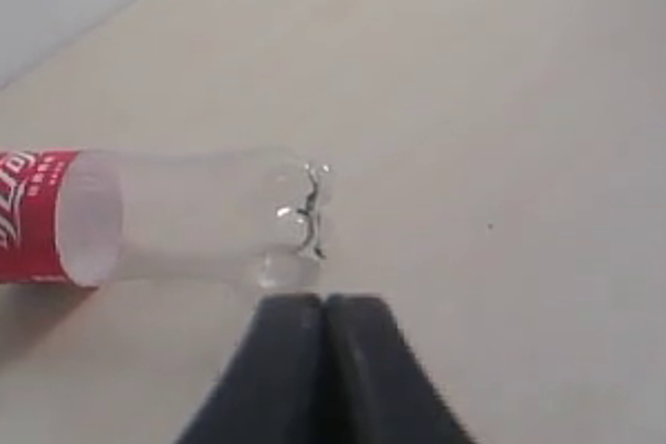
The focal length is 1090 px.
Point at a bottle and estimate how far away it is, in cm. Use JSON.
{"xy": [87, 220], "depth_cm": 50.1}
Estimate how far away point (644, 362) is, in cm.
41.3
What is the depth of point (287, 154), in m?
0.567
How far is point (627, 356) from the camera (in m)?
0.418
